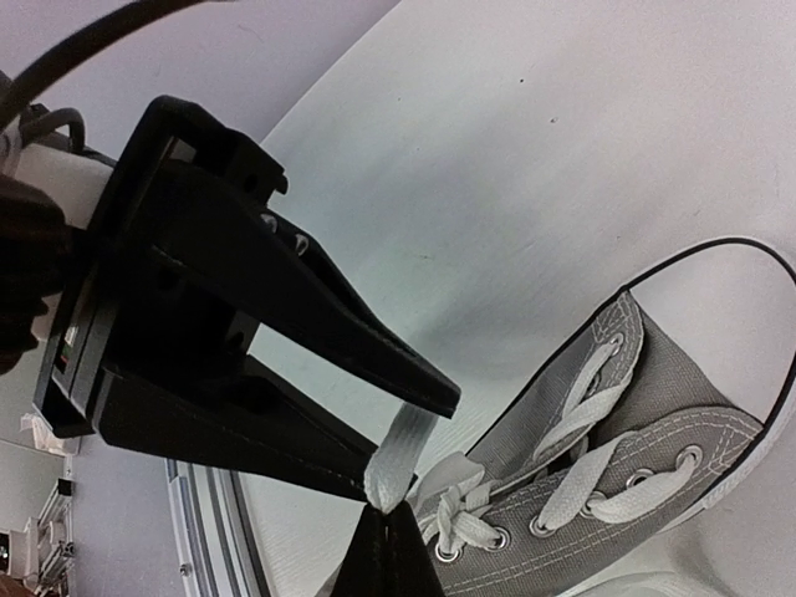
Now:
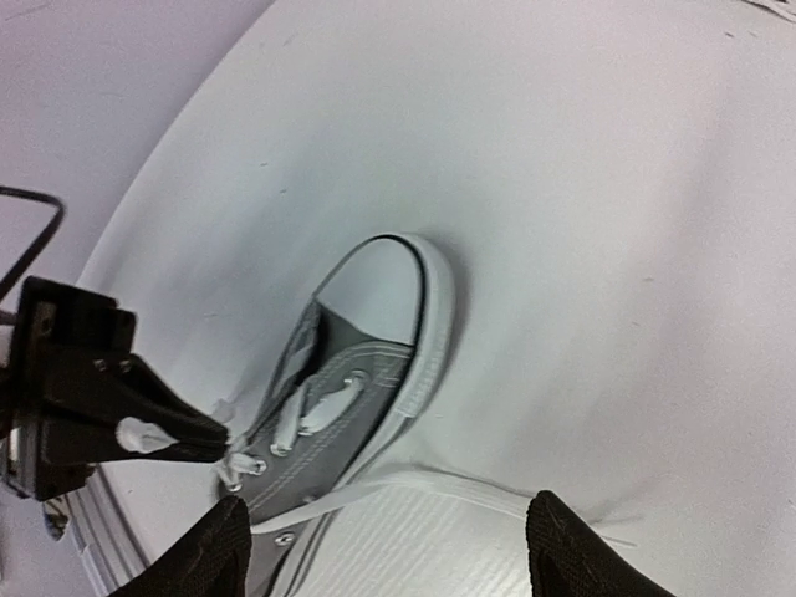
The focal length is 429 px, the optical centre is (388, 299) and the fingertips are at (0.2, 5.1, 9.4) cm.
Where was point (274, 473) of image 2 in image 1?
[515, 555]
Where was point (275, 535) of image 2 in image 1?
out of view
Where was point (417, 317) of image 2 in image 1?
[782, 387]
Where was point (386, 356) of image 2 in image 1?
[735, 433]
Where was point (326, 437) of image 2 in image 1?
[615, 528]
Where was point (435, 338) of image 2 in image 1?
[784, 422]
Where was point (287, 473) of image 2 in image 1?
[535, 560]
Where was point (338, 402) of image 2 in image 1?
[659, 489]
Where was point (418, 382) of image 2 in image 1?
[741, 470]
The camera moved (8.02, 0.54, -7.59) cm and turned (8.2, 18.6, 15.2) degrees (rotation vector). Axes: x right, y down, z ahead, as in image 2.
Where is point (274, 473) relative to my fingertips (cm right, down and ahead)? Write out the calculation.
Match in image 1: (515, 555)
Lens distortion: too large to triangulate
Estimated depth: about 18.9 cm
Right of the camera: about -5.5 cm
Down from the camera: about 8.3 cm
From the fingertips = (right, down, depth) - fingertips = (-5.5, 8.3, 18.9) - (0.2, 5.1, 9.4) = (-5.7, 3.2, 9.5) cm
Is that point where the fingertips would close? no
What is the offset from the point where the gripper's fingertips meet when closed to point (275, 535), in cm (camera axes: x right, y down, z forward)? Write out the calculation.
Match in image 1: out of view, so can't triangulate
Estimated depth: about 18.3 cm
Right of the camera: about -5.5 cm
Down from the camera: about 11.5 cm
From the fingertips = (right, down, depth) - fingertips = (-5.5, 11.5, 18.3) - (0.2, 5.1, 9.4) = (-5.7, 6.4, 8.9) cm
Is that point where the fingertips would close? no
